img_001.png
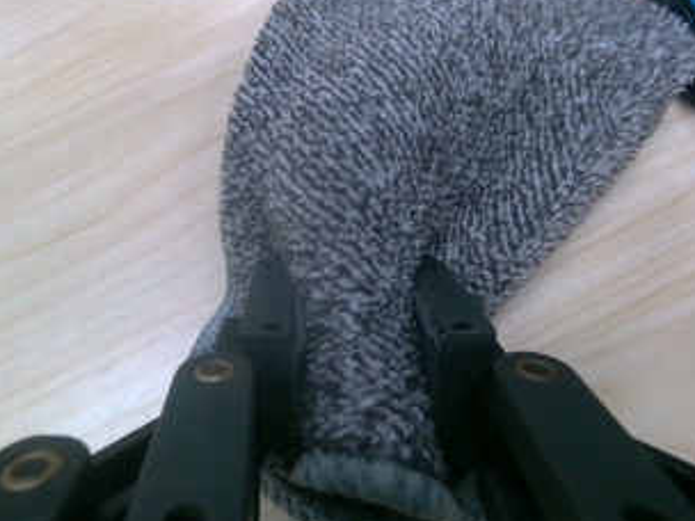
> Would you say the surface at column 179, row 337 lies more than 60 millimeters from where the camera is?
yep
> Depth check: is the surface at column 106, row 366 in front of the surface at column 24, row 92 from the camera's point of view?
yep
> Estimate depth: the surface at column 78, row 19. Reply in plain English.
Depth: 153 millimeters.
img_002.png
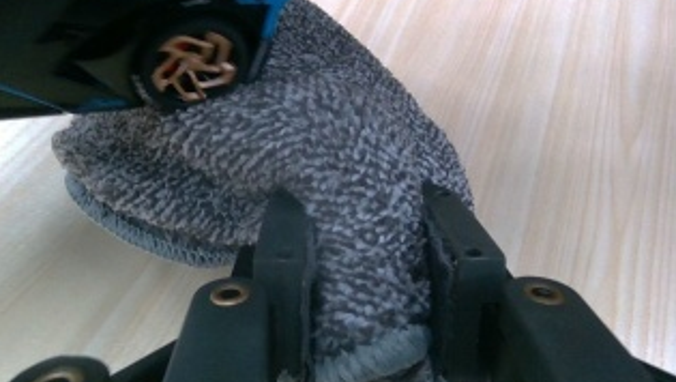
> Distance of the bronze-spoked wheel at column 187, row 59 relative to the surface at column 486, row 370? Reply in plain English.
Close to 76 millimeters.
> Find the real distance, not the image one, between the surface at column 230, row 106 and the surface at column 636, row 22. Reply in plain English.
Best guess: 298 millimeters.
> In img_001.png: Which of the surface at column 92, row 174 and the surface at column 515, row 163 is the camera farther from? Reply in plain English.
The surface at column 92, row 174 is deeper.
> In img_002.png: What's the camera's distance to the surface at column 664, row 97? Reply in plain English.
The camera is 255 millimeters from the surface at column 664, row 97.
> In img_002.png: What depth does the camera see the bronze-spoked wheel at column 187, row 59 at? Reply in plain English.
I'd say 86 millimeters.
